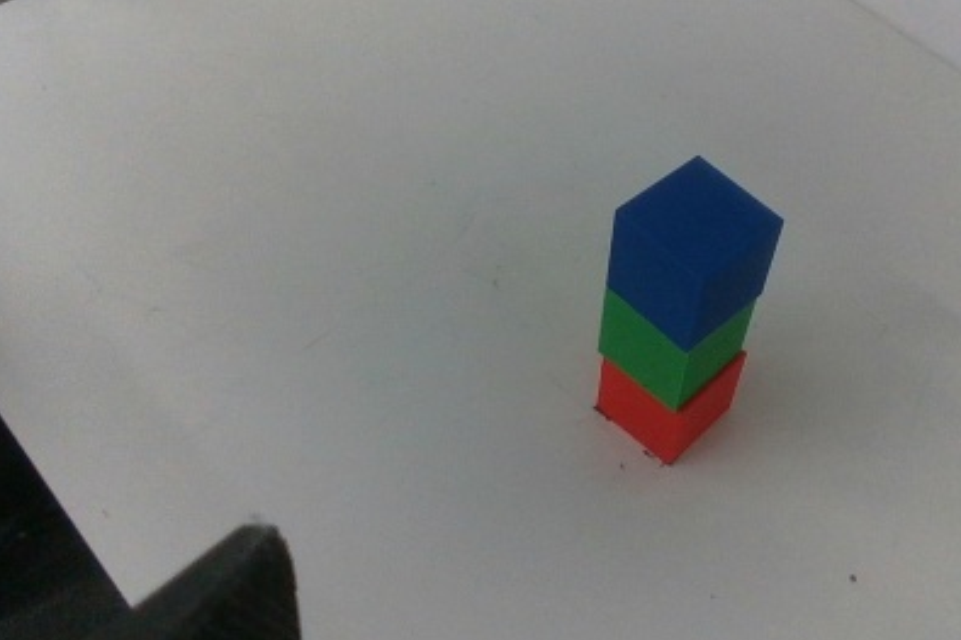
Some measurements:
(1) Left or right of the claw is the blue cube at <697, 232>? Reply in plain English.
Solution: Should be right.
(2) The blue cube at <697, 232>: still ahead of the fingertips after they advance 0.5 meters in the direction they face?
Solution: nope
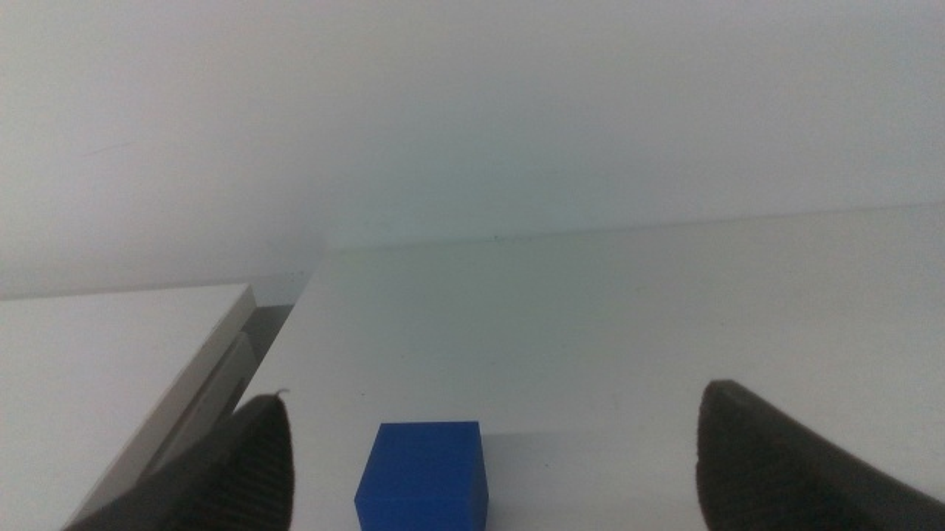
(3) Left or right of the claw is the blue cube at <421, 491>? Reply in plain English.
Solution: Should be left.
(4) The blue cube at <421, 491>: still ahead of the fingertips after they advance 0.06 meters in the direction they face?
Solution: yep
